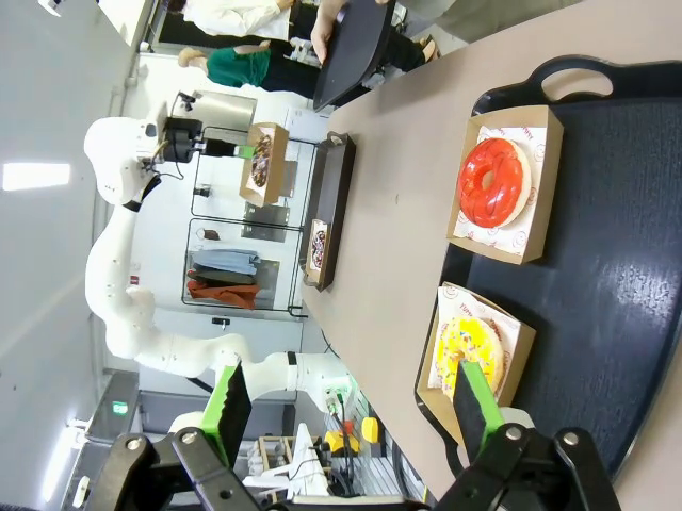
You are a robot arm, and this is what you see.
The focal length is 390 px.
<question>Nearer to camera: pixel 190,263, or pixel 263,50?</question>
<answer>Pixel 263,50.</answer>
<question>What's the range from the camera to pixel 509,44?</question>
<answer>Roughly 37.9 cm.</answer>
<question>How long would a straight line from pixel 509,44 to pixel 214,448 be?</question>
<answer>Roughly 48.2 cm.</answer>
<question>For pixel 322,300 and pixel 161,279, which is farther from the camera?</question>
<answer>Pixel 161,279.</answer>
